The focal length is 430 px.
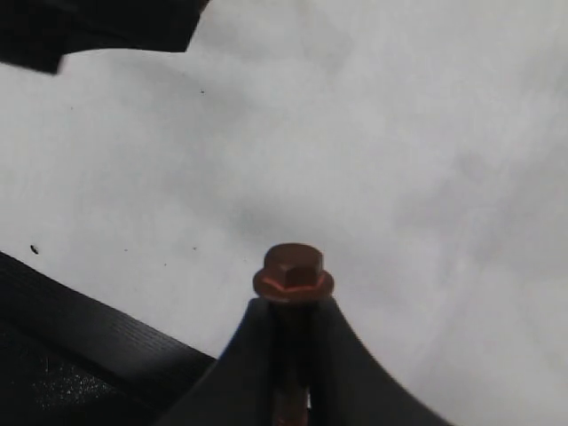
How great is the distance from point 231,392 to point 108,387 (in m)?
0.275

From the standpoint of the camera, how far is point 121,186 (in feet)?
1.023

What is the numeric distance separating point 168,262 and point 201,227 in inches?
1.34

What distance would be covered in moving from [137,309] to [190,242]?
2.36 inches

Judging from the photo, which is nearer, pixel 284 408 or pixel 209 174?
pixel 284 408

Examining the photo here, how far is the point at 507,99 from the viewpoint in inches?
10.79

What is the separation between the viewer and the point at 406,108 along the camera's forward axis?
0.929ft

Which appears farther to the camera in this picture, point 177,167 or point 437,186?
point 177,167

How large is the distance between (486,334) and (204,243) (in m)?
0.190

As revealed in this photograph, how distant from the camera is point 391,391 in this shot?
0.074 meters

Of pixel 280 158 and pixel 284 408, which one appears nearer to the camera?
pixel 284 408

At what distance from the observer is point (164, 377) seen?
0.299 metres

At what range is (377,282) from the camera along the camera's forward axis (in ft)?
0.929

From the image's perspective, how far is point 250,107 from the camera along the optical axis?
29.9 centimetres

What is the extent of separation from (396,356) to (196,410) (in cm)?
23.7

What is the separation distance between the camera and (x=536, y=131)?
10.67 inches

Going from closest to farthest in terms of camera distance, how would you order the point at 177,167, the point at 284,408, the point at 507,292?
the point at 284,408
the point at 507,292
the point at 177,167

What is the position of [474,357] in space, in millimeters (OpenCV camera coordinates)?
(116, 100, 273)

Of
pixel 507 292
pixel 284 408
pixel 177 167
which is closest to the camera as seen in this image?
pixel 284 408

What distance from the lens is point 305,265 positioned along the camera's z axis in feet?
0.306

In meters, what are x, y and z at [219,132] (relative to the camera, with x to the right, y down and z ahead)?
(-0.047, -0.043, 0.302)

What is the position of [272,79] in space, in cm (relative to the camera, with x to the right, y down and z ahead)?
(-1.0, -7.9, 29.7)

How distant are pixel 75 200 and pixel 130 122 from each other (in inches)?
2.69
